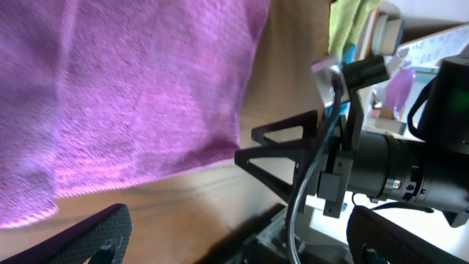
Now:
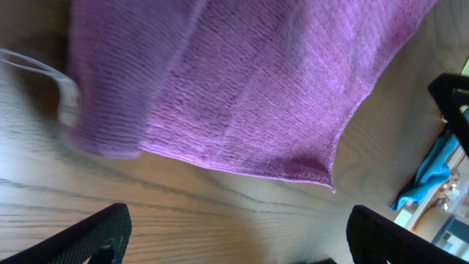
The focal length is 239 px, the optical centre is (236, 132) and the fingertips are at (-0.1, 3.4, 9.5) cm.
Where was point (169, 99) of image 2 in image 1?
[69, 151]
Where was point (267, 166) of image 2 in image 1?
[182, 162]
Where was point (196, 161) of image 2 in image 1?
[116, 185]
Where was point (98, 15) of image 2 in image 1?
out of view
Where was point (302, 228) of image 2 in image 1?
[239, 192]
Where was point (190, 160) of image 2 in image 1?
[111, 186]
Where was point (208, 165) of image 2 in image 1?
[129, 183]
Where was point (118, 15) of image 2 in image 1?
out of view
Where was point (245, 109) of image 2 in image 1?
[143, 129]
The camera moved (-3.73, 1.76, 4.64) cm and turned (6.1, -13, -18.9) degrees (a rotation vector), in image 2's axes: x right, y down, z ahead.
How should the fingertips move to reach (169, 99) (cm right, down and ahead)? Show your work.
Match in image 1: (69, 151)
Lens distortion: small
Without the rotation = (69, 151) rotated by (-6.1, 13, 18.9) degrees = (137, 132)
Parallax in y = 132 - 99 = 33 px
Pixels from centre = 132 - 132 = 0 px
Depth = (focal length * move down - pixels from centre * move ahead) / parallax = (239 * 1.76 - 0 * 4.64) / 33 = (420.64 - 0) / 33 = 420.64 / 33 = 12.7 cm
Right of the camera = (x - centre x) * depth / focal length = (169 - 236) * 12.7 / 239 = -3.6 cm
Down from the camera = (y - centre y) * depth / focal length = (99 - 132) * 12.7 / 239 = -1.8 cm
Offset = (right, down, depth) - fingertips = (-3.6, -1.8, 12.7) - (-0.1, 3.4, 9.5) = (-3.5, -5.2, 3.2) cm
If I closed now, would that point be between the fingertips? no
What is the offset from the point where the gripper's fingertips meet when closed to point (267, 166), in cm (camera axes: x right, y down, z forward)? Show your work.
Match in image 1: (182, 162)
Lens distortion: small
Without the rotation = (182, 162) rotated by (-6.1, 13, 18.9) degrees = (225, 176)
Parallax in x = 225 - 267 = -42 px
Pixels from centre = 225 - 236 = -11 px
Depth = (focal length * move right - pixels from centre * move ahead) / parallax = (239 * (-3.73) - (-11) * 4.64) / (-42) = (-891.47 - (-51.04)) / (-42) = -840.43 / (-42) = 20.0 cm
Right of the camera = (x - centre x) * depth / focal length = (267 - 236) * 20.0 / 239 = 2.6 cm
Down from the camera = (y - centre y) * depth / focal length = (166 - 132) * 20.0 / 239 = 2.8 cm
Offset = (right, down, depth) - fingertips = (2.6, 2.8, 20.0) - (-0.1, 3.4, 9.5) = (2.7, -0.6, 10.5) cm
If I closed now, would that point be between the fingertips? no
